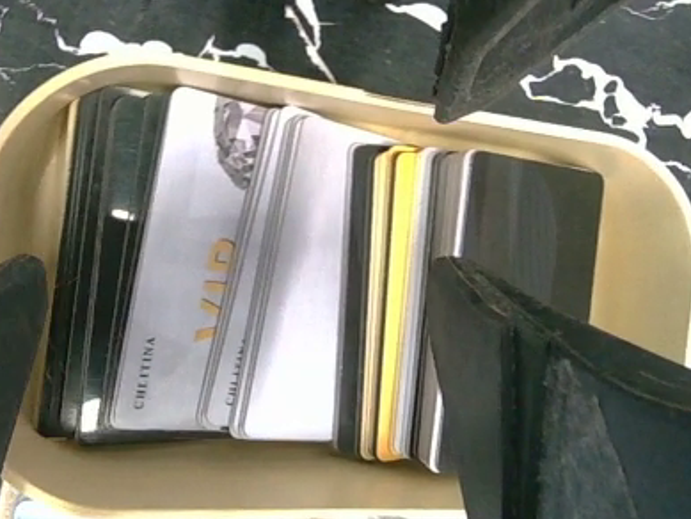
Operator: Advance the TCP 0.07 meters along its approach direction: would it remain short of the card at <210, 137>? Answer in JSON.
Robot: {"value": false}
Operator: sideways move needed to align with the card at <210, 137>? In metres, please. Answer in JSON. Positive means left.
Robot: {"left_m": 0.007}
